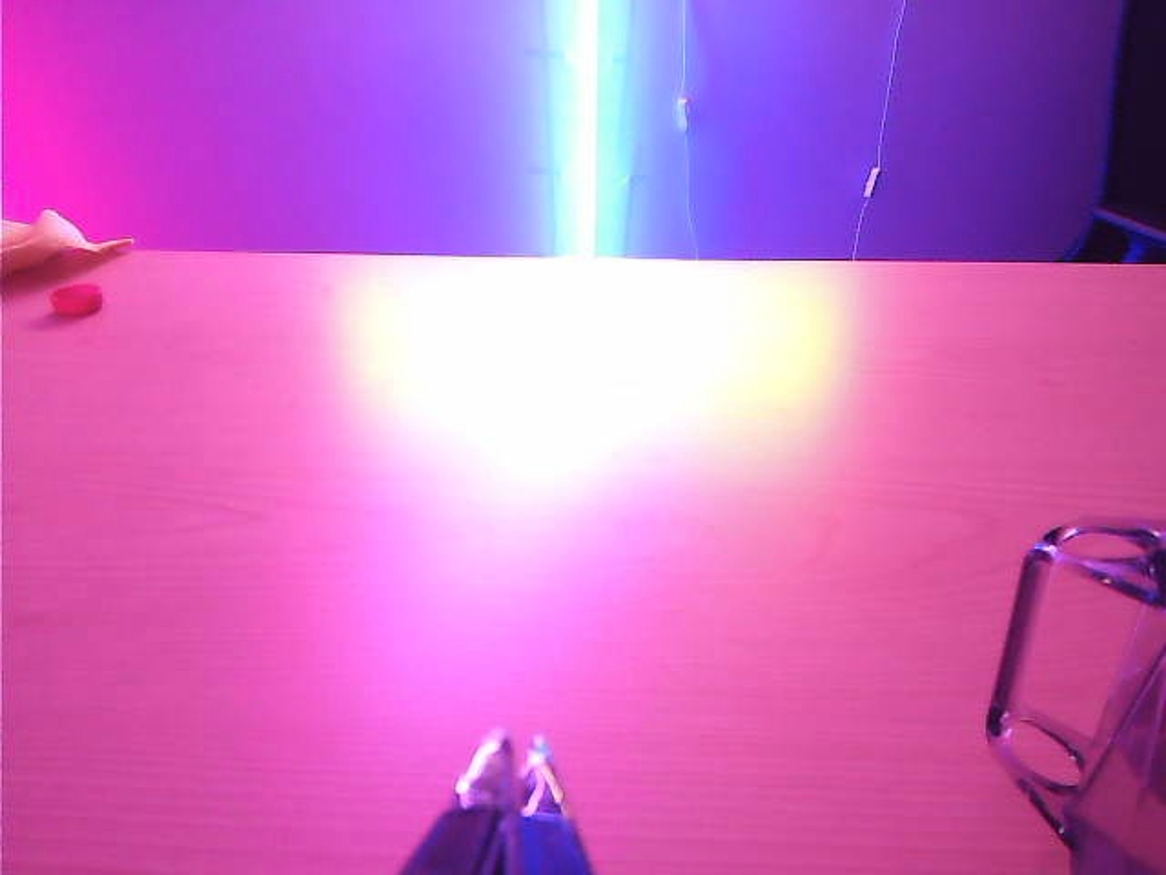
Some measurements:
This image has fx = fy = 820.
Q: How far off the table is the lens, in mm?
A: 227mm
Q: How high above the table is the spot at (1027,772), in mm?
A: 27mm
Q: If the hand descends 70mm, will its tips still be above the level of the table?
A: yes
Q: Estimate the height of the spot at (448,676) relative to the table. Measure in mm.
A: 0mm
